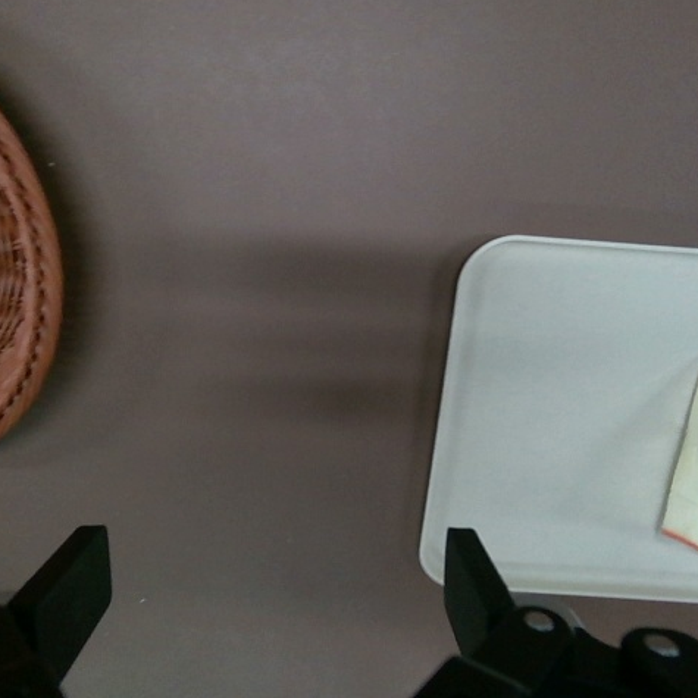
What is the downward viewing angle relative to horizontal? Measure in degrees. 72
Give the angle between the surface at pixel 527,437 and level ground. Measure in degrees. 0
